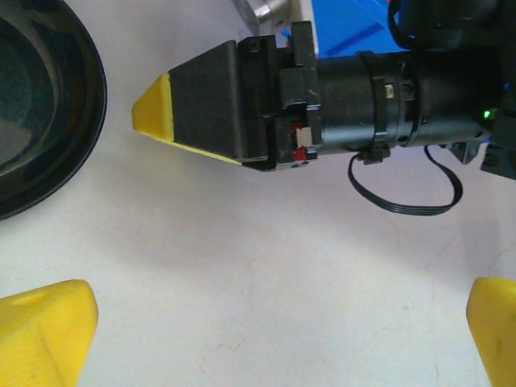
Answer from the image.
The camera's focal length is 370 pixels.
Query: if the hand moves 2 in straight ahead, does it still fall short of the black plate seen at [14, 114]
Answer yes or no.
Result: yes
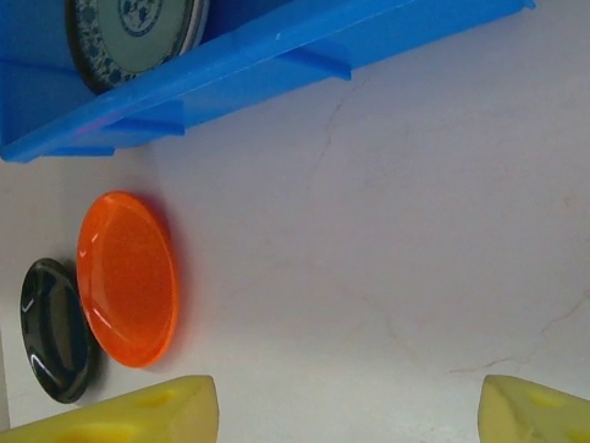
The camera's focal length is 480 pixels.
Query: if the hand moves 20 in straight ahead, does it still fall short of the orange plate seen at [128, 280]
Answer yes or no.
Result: no
